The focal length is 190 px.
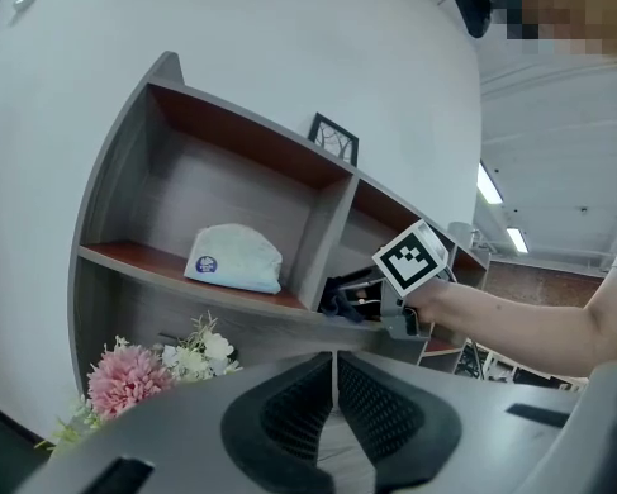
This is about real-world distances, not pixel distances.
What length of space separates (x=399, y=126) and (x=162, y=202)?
584 millimetres

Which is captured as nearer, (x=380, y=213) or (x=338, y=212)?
(x=338, y=212)

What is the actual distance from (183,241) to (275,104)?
0.31 metres

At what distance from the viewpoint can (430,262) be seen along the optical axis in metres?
0.19

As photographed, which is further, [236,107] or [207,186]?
[207,186]

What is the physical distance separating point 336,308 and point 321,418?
7.95 inches

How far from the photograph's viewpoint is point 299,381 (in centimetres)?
7.4

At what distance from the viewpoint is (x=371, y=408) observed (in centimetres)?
6.8

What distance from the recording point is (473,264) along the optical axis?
461 millimetres

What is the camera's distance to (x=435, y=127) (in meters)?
0.50

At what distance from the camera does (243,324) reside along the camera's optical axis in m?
0.35

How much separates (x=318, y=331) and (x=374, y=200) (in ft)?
1.00

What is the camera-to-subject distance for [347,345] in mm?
439

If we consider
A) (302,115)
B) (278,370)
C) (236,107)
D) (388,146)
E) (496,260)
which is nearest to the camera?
(278,370)

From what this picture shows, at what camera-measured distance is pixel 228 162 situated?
1.066 feet

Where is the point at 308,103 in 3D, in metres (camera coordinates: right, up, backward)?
(-0.009, 0.309, -0.359)

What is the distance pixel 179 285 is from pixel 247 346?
0.22 m

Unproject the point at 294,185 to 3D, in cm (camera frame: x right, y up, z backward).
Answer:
(-2.9, 12.0, -36.7)

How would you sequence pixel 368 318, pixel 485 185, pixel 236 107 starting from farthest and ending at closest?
pixel 485 185
pixel 368 318
pixel 236 107

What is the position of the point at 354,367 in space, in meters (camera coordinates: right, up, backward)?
(0.022, -0.062, -0.085)

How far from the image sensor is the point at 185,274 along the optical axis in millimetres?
206

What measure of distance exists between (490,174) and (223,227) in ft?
10.24

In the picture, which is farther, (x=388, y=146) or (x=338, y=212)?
(x=388, y=146)
